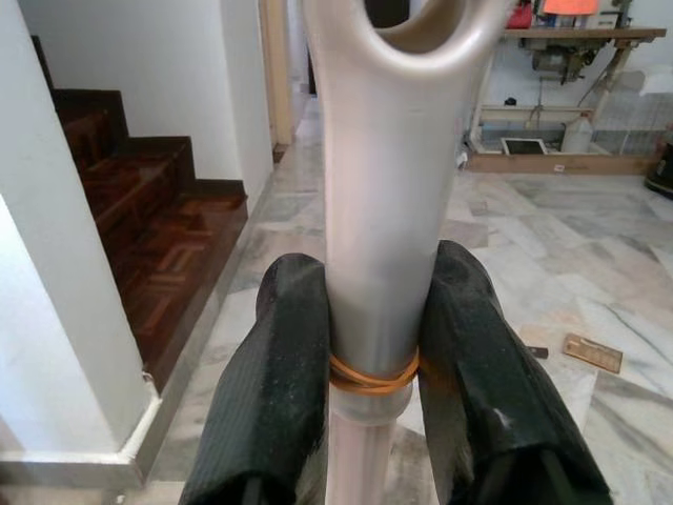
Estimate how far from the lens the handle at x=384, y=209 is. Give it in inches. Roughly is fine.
about 3 in

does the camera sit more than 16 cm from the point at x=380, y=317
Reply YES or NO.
NO

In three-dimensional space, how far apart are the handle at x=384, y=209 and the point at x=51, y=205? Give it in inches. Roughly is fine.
about 30 in

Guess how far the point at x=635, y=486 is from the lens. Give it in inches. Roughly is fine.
about 35 in

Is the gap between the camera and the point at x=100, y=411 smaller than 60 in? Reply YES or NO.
YES

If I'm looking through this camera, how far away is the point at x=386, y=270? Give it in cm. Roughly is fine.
about 7 cm

